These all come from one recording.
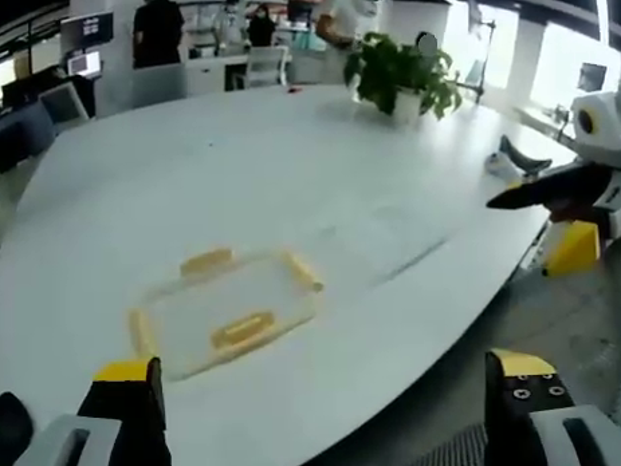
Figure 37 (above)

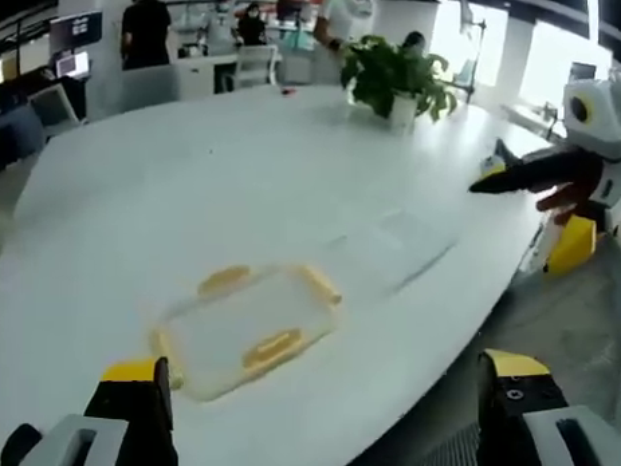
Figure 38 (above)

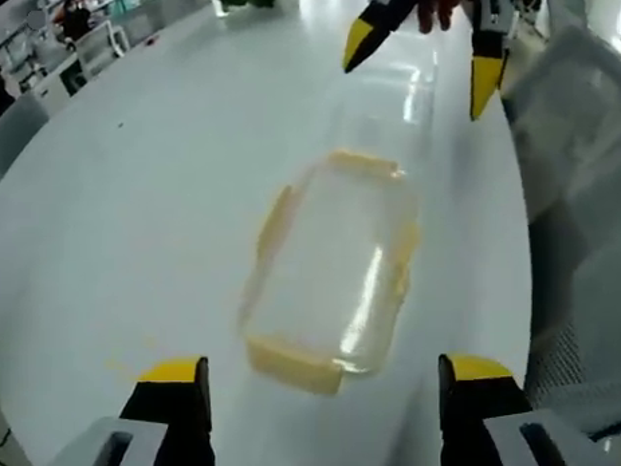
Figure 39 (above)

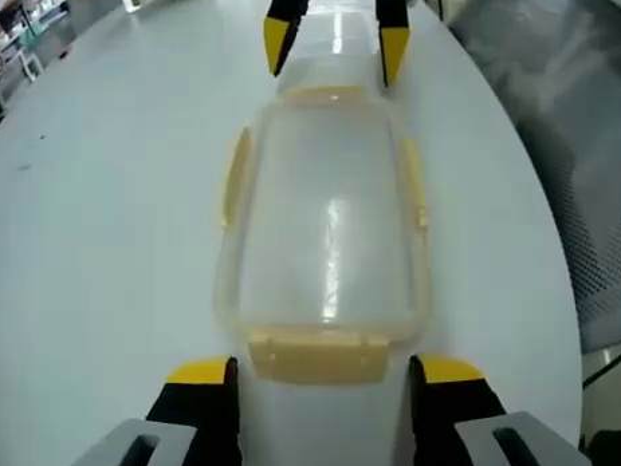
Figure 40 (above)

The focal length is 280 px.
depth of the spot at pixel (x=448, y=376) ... 8 centimetres
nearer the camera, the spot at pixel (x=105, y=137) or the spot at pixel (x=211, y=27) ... the spot at pixel (x=105, y=137)
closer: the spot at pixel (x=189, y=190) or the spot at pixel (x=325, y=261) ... the spot at pixel (x=325, y=261)
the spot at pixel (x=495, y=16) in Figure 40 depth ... 23 centimetres
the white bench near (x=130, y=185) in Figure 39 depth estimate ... 30 centimetres
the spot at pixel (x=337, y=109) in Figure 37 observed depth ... 92 centimetres
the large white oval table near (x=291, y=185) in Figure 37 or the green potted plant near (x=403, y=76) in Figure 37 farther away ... the green potted plant
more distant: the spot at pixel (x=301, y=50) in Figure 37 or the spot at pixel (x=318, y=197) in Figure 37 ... the spot at pixel (x=301, y=50) in Figure 37
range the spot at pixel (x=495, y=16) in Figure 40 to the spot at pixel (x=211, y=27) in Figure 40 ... 41 centimetres
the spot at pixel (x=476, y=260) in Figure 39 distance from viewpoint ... 20 centimetres
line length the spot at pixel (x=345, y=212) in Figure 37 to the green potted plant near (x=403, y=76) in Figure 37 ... 53 centimetres
